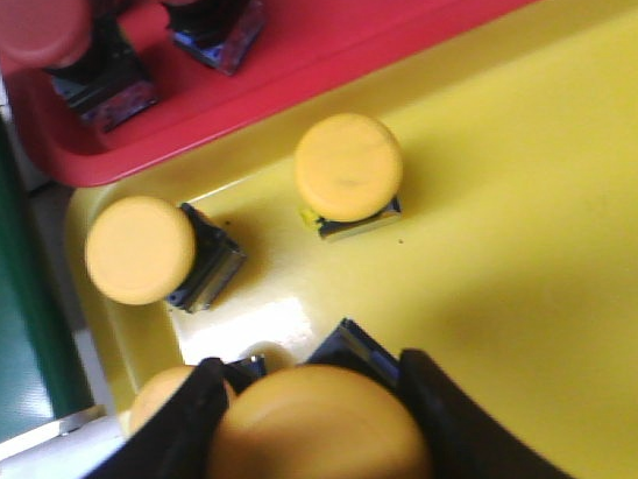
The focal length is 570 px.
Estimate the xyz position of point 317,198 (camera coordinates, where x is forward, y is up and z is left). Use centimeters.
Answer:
(19.6, 1.4, 0.1)

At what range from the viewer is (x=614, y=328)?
25.2 cm

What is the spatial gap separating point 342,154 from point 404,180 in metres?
0.079

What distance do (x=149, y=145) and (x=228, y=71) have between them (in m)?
0.057

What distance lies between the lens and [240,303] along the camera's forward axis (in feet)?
0.870

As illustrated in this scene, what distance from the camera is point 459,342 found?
256 millimetres

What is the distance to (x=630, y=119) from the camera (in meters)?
0.265

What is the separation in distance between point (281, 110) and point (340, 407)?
0.179m

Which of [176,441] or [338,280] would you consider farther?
[338,280]

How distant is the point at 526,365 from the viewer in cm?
25.2

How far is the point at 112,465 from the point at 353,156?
0.456 ft

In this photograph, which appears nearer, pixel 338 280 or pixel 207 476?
pixel 207 476

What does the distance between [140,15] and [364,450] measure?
270 millimetres

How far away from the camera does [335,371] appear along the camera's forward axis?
9.6cm

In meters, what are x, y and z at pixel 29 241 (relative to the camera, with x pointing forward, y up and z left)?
(0.217, -0.001, 0.109)

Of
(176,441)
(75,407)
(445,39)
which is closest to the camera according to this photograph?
(176,441)

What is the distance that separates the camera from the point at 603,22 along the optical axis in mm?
270

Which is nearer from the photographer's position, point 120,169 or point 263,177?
point 120,169

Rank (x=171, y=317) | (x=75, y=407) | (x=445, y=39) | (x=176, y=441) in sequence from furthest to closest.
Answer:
(x=171, y=317)
(x=445, y=39)
(x=75, y=407)
(x=176, y=441)

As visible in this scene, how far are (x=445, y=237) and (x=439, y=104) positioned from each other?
63 millimetres

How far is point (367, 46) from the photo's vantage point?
0.248m

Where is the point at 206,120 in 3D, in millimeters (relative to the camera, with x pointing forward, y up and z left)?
(249, 52, 49)

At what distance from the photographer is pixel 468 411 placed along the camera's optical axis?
0.088 metres
